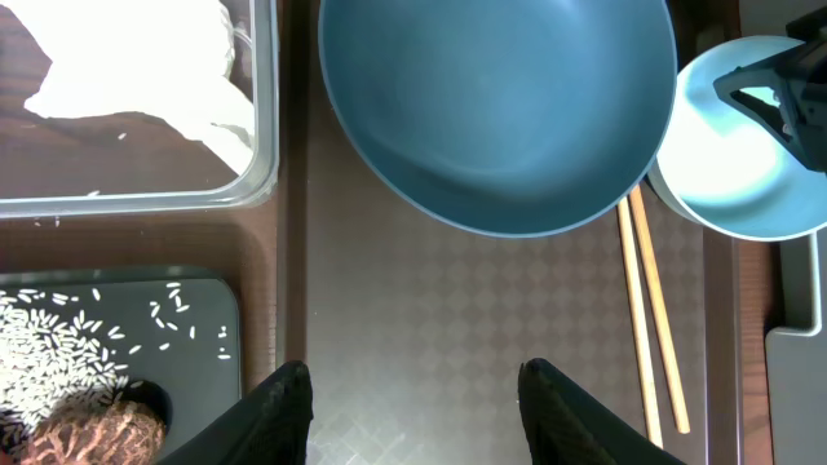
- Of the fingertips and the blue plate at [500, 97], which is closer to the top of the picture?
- The blue plate at [500, 97] is nearer the top of the picture than the fingertips.
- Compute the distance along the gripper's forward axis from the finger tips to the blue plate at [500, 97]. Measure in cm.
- It's 21.1 cm.
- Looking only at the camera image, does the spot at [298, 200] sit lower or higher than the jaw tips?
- The spot at [298, 200] is higher in the camera image.
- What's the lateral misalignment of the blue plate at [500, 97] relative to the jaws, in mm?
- My estimate is 54 mm right.
